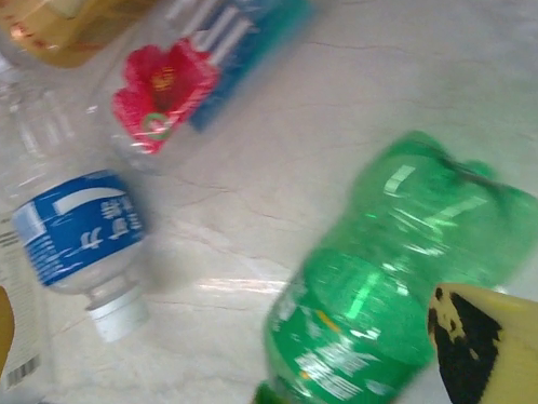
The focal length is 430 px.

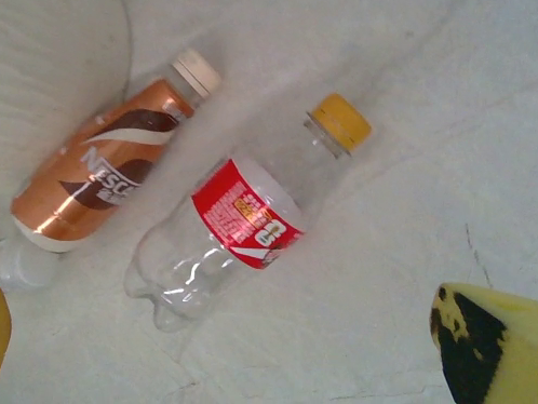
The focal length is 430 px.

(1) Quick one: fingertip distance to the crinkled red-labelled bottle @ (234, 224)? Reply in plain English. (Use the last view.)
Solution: About 0.12m.
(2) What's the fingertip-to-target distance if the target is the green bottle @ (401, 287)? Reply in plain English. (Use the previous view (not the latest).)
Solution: 0.08m.
